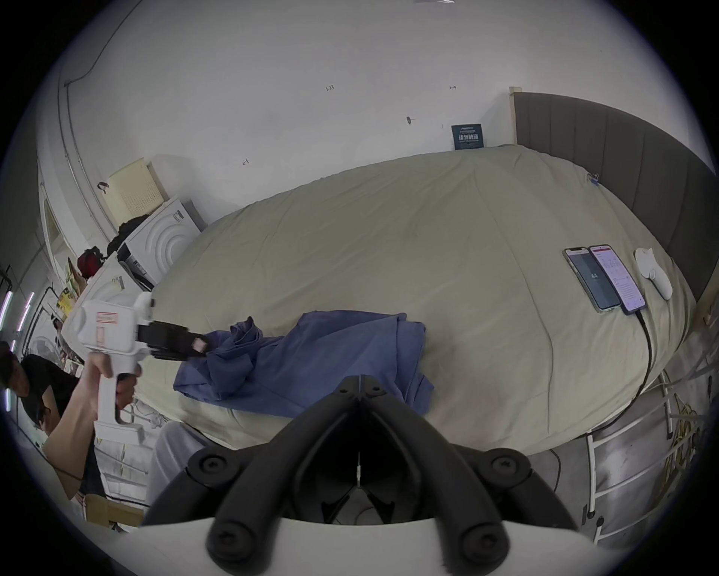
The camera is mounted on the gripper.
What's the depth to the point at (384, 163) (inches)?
36 in or so.
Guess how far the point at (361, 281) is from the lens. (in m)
It's roughly 0.38 m from the lens.
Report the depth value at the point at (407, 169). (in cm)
Close to 75 cm.
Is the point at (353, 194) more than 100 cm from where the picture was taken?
no
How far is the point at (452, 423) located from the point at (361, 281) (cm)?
It's about 27 cm.
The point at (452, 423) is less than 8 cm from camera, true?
no
